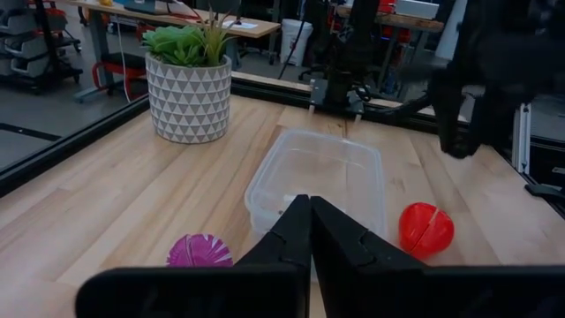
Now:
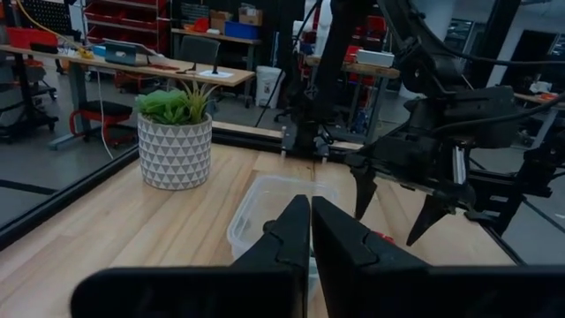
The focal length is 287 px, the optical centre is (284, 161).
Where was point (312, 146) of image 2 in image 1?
[345, 101]
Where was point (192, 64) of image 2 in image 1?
[214, 14]
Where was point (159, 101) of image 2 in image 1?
[169, 37]
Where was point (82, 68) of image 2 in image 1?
[103, 18]
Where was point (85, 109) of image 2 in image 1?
[107, 62]
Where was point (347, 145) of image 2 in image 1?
[383, 102]
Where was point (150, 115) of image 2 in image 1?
[160, 55]
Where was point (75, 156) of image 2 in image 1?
[100, 110]
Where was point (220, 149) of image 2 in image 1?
[241, 102]
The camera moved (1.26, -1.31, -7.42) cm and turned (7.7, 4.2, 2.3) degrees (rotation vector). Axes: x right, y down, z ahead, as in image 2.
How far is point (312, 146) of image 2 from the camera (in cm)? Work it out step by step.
In image 1: (345, 101)
Lens distortion: small
Without the rotation = (345, 101) rotated by (-7.7, -4.2, -2.3) degrees = (321, 139)
Parallax in x = 321 - 312 = 9 px, too small to triangulate
Estimated depth: about 76.1 cm
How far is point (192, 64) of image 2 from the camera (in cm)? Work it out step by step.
In image 1: (214, 14)
Lens distortion: small
Without the rotation = (214, 14) rotated by (-7.7, -4.2, -2.3) degrees = (191, 61)
Parallax in y = 61 - 64 = -3 px, too small to triangulate
Estimated depth: about 257.2 cm
